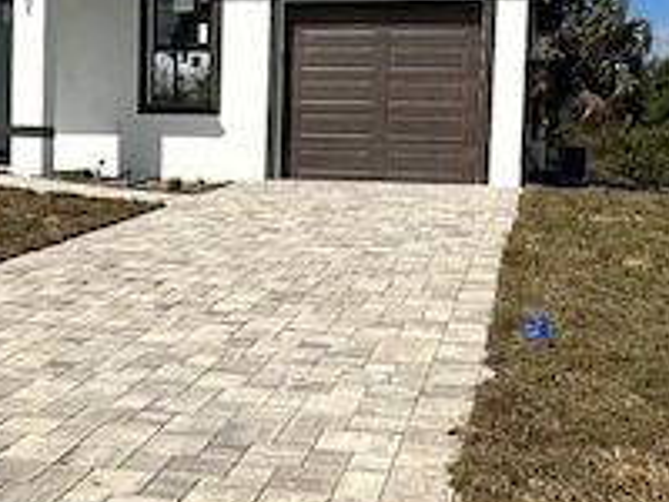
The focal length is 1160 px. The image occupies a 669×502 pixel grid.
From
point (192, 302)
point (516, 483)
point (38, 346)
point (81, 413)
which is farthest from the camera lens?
point (192, 302)

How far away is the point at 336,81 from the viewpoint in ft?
48.4

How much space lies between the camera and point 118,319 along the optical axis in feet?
23.0

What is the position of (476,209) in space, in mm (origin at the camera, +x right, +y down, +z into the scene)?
(1434, -435, 12200)

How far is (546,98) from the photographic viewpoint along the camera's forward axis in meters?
29.9

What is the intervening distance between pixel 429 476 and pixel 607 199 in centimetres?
910

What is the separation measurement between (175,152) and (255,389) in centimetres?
978

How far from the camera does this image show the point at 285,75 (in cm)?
1476

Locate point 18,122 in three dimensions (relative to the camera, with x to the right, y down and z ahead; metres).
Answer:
(-3.92, -1.60, 14.09)

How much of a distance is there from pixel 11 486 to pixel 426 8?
11.3 metres

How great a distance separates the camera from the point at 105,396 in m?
5.37

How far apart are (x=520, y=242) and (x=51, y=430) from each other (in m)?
5.92

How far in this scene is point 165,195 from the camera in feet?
42.9

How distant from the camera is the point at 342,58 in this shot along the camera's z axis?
14.7m

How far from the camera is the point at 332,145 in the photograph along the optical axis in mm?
14849

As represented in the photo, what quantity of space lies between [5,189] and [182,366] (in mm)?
7017

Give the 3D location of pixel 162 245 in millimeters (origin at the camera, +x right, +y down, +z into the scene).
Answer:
(-1457, -44, 9677)

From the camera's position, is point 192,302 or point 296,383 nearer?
point 296,383

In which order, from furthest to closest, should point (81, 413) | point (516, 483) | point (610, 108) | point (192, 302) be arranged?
1. point (610, 108)
2. point (192, 302)
3. point (81, 413)
4. point (516, 483)

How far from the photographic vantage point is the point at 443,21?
1448cm

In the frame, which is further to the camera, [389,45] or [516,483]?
[389,45]

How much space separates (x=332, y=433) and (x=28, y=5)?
10300mm

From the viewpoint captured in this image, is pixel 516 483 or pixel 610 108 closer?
pixel 516 483
